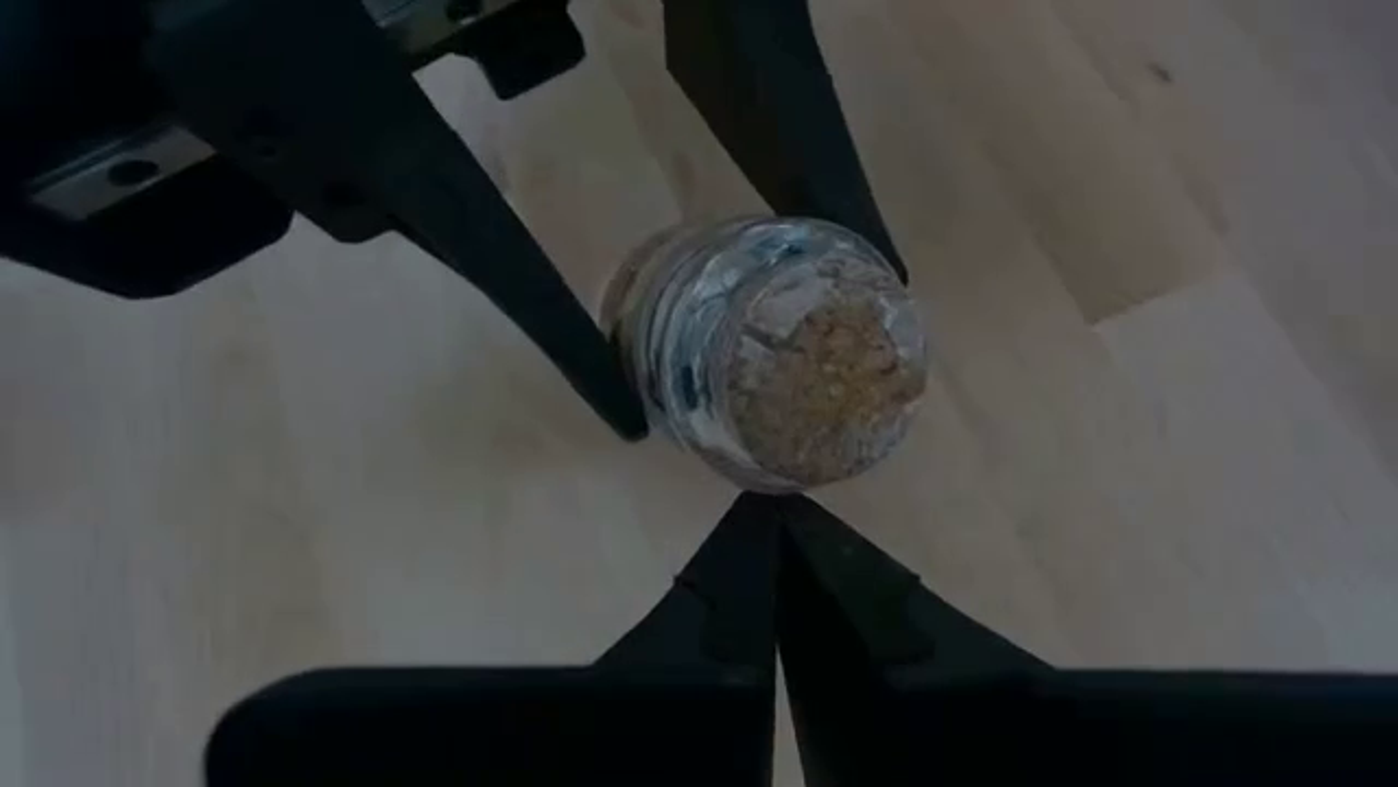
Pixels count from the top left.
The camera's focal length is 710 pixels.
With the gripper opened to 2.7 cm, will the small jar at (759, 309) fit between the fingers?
No.
